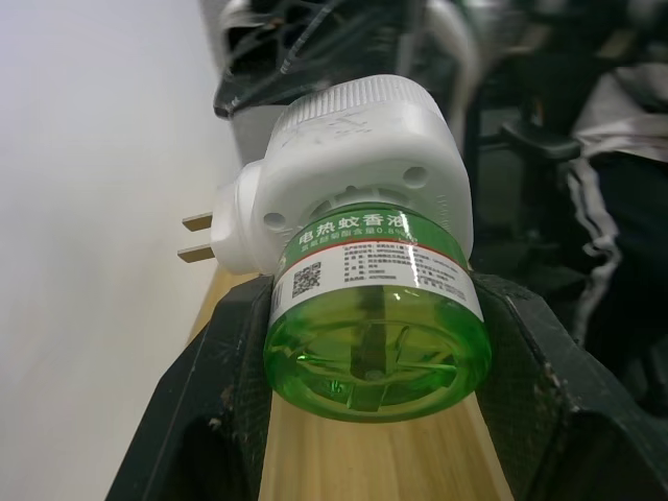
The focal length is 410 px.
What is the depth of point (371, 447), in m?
0.260
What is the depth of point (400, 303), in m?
0.066
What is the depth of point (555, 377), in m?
0.059
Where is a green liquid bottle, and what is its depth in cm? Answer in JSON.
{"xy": [395, 315], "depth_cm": 6.6}
